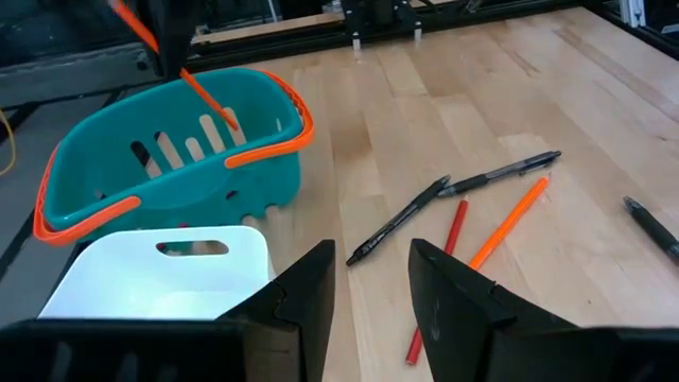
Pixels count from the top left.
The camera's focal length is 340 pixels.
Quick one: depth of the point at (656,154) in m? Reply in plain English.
Roughly 0.348 m from the viewpoint.
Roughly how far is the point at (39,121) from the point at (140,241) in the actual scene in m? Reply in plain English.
Around 2.761 m, point to point.
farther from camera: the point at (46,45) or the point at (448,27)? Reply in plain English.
The point at (46,45) is further.
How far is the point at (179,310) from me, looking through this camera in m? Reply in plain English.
It's 0.286 m away.
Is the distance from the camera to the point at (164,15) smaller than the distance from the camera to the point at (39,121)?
Yes
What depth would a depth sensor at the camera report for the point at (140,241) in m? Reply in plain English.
Roughly 0.253 m.
